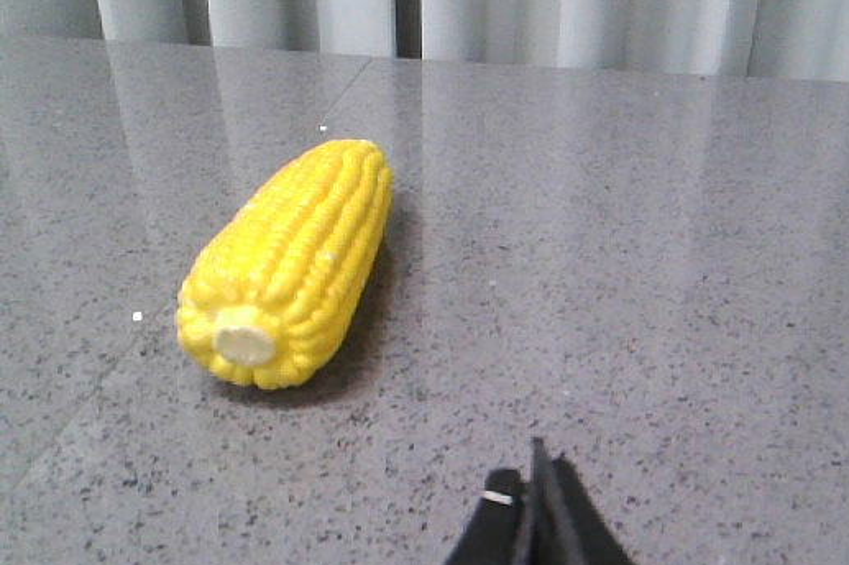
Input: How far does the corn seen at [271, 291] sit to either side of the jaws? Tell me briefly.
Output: About 76 mm left.
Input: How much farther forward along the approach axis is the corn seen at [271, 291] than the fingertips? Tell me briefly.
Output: Approximately 123 mm.
